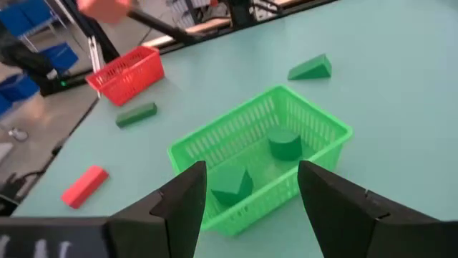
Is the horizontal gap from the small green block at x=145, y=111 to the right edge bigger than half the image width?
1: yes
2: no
1
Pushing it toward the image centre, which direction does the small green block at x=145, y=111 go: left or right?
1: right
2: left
1
